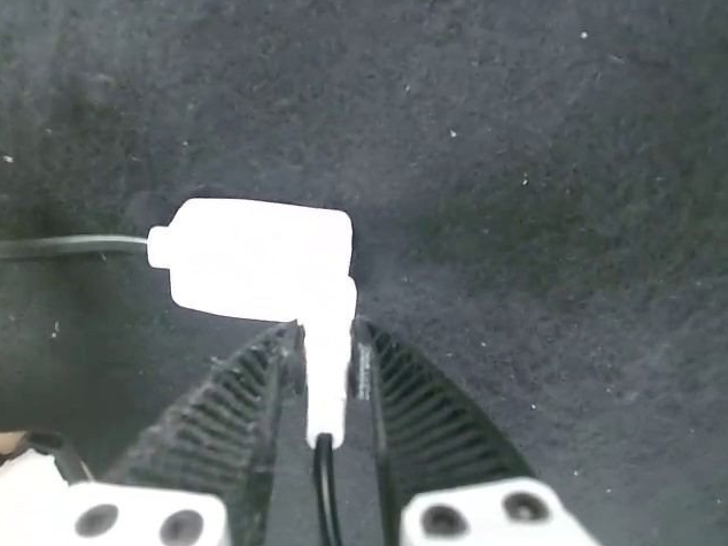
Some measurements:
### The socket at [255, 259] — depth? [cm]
roughly 14.2 cm

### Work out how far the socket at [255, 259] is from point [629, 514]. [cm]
roughly 18.7 cm

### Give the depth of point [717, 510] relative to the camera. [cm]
roughly 21.4 cm

